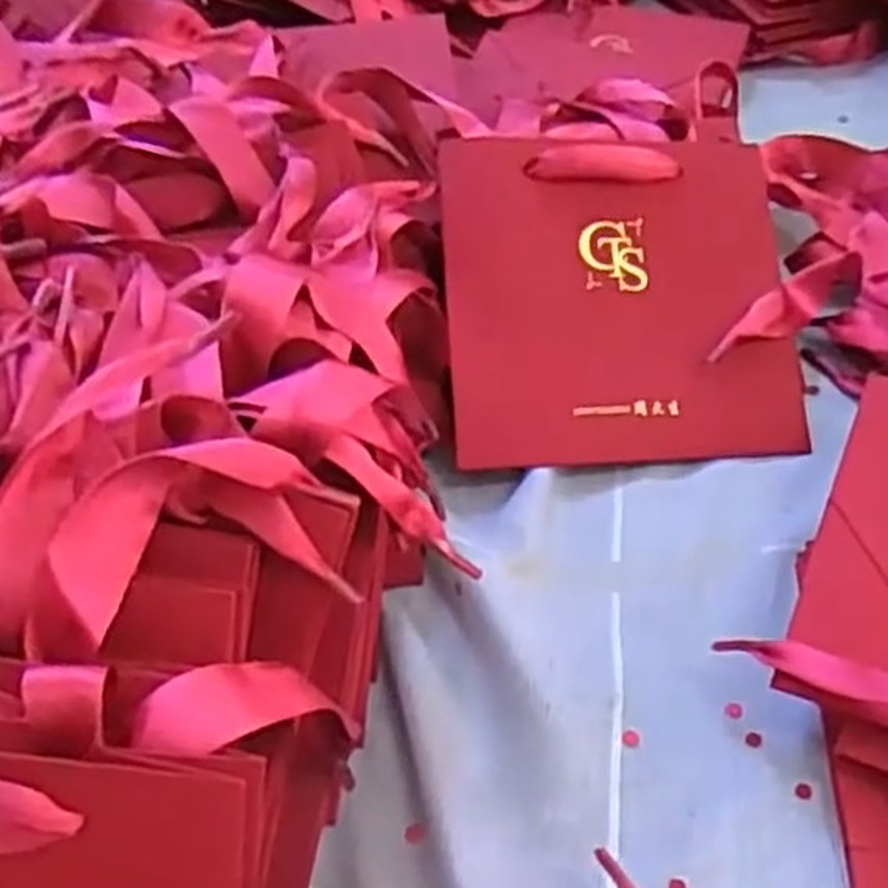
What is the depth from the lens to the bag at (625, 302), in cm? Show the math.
Edge pixels: (447, 342), (794, 342)
Physical size across the view ~ 14.0 cm
Size in the image = 794 - 447 = 347 px
Focal length ~ 1040 px
Distance = focal length * physical size / size in the image = 1040 * 14.0 / 347 = 42.0 cm
